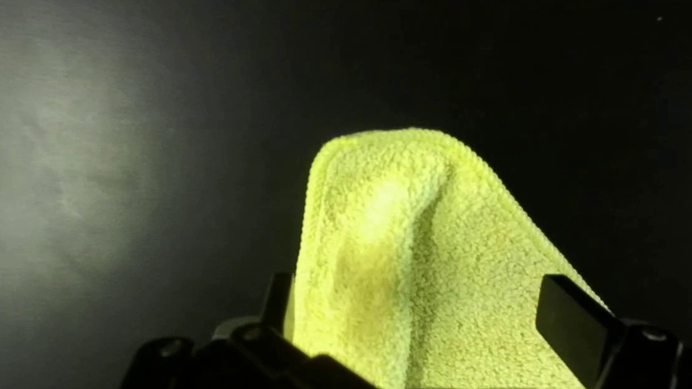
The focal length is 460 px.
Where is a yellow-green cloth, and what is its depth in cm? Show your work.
Pixel: (427, 255)
Opposite edges: (299, 256), (575, 271)
Size in pixels = sqrt((575 - 299)**2 + (271 - 256)**2) = 276 px
Physical size ~ 11.2 cm
Distance = focal length * physical size / size in pixels = 460 * 11.2 / 276 = 18.7 cm
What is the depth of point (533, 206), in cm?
18.2
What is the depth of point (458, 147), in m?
0.174
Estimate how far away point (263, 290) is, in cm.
19.8
